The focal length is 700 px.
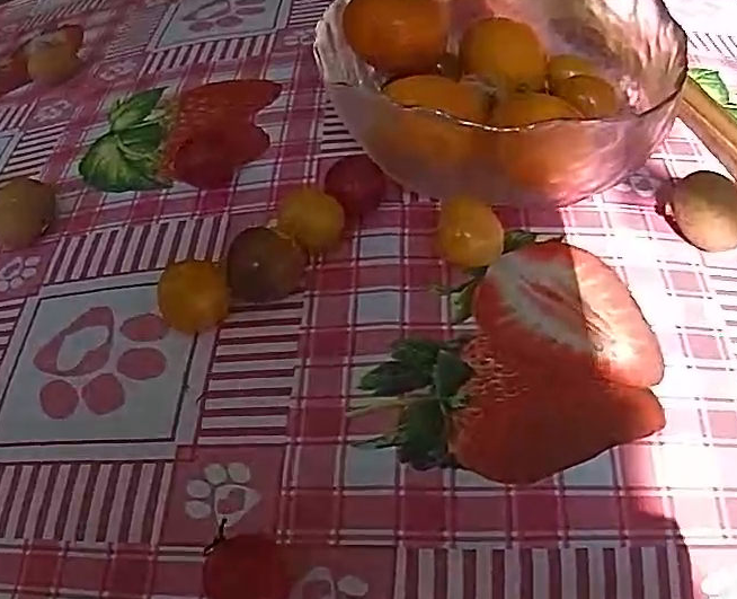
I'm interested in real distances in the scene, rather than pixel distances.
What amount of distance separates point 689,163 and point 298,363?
0.163 m

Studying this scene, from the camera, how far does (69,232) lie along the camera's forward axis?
24.7 centimetres

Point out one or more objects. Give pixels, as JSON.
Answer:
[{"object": "glass bowl", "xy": [538, 170]}]

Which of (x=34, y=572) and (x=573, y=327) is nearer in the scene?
(x=34, y=572)

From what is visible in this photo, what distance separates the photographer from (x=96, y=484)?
0.171 meters

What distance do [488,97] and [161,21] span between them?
0.767 ft

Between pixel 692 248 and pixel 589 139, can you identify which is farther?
pixel 692 248

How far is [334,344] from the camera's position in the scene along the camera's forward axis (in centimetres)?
19.3

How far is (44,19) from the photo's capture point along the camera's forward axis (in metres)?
0.420

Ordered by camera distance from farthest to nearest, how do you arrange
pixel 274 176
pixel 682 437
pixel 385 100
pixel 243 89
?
pixel 243 89 > pixel 274 176 > pixel 385 100 > pixel 682 437

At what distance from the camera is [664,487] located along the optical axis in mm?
155

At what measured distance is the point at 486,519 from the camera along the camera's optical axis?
6.06 inches

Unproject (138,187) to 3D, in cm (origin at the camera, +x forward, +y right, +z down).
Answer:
(25.8, -8.7, -4.7)

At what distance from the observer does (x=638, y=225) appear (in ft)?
0.711

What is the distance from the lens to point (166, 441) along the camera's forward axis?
0.178 m

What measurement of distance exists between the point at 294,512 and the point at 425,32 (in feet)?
0.538

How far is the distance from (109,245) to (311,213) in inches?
3.16

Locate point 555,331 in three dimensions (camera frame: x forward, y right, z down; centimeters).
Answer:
(18.9, 5.2, 0.7)
